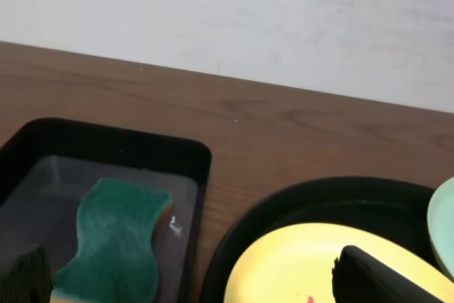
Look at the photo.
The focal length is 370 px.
Which side is the small rectangular dark tray near <9, 213> on compared to the sponge near <105, 282> in the image, right or left? Left
The sponge near <105, 282>: which way does the yellow plate near <277, 297> have to move to get there, right or left? Left
To get to the yellow plate near <277, 297>, does the small rectangular dark tray near <9, 213> need to travel up or down in the frame? Down
In this photo, which way must the small rectangular dark tray near <9, 213> travel vertically to reach the sponge near <105, 282>: up or down? Down
